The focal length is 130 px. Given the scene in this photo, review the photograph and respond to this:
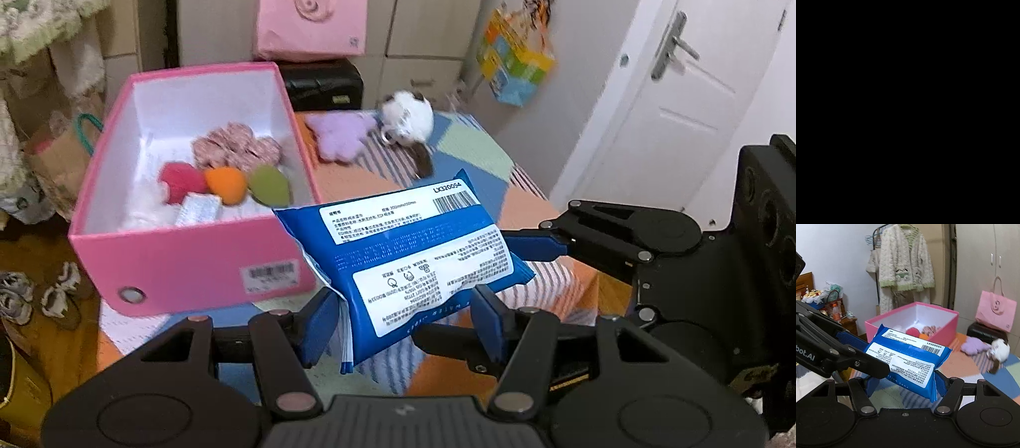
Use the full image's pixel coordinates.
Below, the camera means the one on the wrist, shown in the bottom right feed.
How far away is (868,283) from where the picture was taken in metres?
1.47

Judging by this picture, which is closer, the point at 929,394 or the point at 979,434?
the point at 979,434

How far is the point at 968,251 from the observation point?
0.83m

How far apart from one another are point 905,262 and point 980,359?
0.94 m

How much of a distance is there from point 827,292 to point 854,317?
1.304 feet

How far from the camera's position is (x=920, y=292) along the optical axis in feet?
4.22

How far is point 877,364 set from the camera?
116mm

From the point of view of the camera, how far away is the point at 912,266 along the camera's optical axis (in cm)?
103.3

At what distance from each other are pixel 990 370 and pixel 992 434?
0.38 meters

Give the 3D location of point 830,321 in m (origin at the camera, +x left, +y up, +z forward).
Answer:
(0.104, 0.020, 0.151)

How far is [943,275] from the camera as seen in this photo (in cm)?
117.0

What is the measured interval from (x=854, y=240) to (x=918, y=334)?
1.43 m

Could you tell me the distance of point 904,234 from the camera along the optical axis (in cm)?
85.9

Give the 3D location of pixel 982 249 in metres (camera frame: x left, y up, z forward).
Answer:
(-0.615, 0.723, 0.742)

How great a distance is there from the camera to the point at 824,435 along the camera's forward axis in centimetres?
3.0

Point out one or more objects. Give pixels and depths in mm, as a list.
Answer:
- fluffy cardigan (905, 260): 949 mm

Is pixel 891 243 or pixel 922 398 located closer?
pixel 922 398

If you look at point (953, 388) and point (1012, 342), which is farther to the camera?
point (1012, 342)
